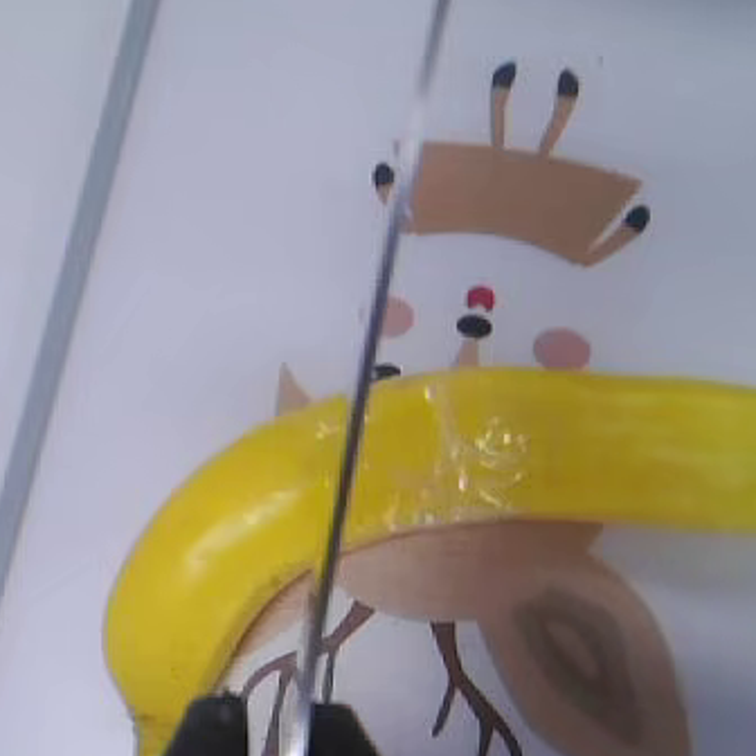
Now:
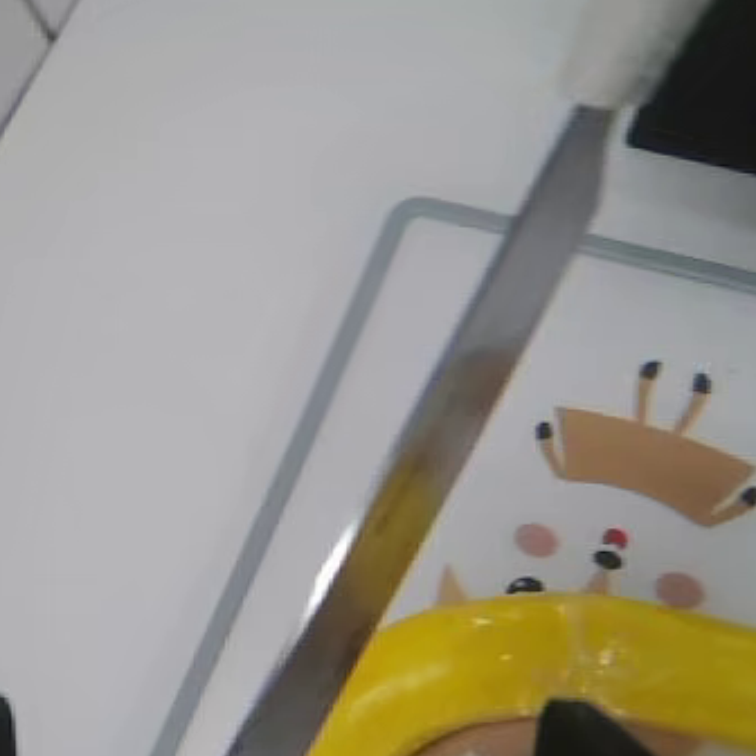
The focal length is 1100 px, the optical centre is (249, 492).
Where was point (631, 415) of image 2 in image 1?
[486, 138]
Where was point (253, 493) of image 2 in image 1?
[31, 311]
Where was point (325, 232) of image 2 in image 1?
out of view
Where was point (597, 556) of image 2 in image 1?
[461, 324]
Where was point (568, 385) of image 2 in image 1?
[407, 110]
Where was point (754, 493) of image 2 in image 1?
[641, 214]
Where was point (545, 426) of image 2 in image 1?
[384, 168]
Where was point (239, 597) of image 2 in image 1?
[33, 443]
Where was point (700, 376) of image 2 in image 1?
[566, 75]
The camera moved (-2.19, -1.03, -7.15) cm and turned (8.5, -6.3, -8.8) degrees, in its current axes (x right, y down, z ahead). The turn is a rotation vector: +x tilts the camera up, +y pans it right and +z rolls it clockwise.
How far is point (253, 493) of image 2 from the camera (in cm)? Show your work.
Same point in image 1: (31, 311)
Lens distortion: small
Corrected for the turn = (31, 311) rotated by (-8.5, 6.3, 8.8) degrees = (173, 456)
Parallax in x = 173 - 253 = -80 px
Pixels from centre = 173 - 249 = -76 px
Depth = (focal length × move right - pixels from centre × move ahead) / parallax = (1100 × (-2.19) - (-76) × (-7.15)) / (-80) = (-2409 - 543.4) / (-80) = -2952.4 / (-80) = 36.9 cm
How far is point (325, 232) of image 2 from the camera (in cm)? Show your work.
Same point in image 1: out of view, so can't triangulate
Estimated depth ≈ 40.3 cm
